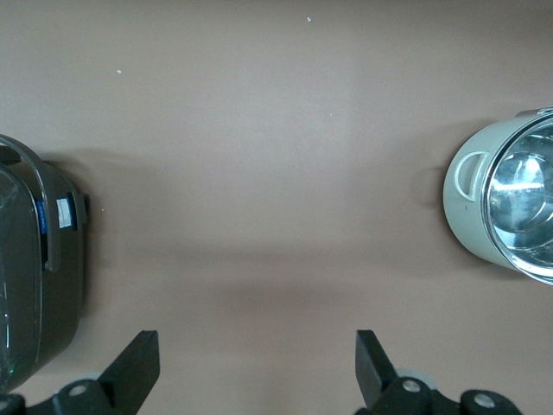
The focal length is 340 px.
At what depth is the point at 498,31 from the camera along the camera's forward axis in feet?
1.847

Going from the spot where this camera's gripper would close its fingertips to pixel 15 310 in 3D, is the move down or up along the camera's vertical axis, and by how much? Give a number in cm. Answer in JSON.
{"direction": "down", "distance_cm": 7.2}

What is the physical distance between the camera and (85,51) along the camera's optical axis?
57.6cm

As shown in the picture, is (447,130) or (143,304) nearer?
(447,130)

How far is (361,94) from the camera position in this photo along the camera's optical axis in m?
0.577

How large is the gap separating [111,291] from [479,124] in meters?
0.727

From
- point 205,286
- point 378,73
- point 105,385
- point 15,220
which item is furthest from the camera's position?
point 205,286

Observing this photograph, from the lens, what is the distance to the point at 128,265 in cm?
61.2

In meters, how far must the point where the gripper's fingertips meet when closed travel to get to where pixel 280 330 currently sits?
0.482

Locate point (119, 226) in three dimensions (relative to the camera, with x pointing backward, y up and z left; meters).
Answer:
(-0.605, -0.027, 0.289)

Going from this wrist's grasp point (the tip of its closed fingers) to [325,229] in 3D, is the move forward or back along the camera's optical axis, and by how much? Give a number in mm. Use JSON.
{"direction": "forward", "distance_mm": 436}

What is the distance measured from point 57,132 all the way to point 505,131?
28.58 inches

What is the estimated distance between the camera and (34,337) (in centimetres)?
47.0

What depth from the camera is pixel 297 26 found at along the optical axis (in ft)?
1.860

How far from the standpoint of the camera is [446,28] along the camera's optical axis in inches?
22.21

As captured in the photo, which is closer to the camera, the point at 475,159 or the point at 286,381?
the point at 475,159

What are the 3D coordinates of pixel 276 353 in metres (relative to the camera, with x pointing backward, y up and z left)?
(-0.623, -0.265, 0.006)

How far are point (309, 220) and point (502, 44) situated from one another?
0.443 m

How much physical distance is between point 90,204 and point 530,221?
2.507 ft

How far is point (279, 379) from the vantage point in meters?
0.628

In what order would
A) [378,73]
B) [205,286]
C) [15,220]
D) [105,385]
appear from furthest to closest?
[205,286]
[378,73]
[15,220]
[105,385]

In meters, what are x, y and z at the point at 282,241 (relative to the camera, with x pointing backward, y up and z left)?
(-0.603, -0.054, -0.005)

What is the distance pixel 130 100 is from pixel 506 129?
60.1 centimetres

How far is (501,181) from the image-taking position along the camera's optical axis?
0.550 meters

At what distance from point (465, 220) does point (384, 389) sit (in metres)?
0.470

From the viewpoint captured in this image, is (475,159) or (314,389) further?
(314,389)

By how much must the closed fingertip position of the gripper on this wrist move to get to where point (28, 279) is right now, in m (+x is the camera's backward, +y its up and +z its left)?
(-0.290, -0.031, 0.332)
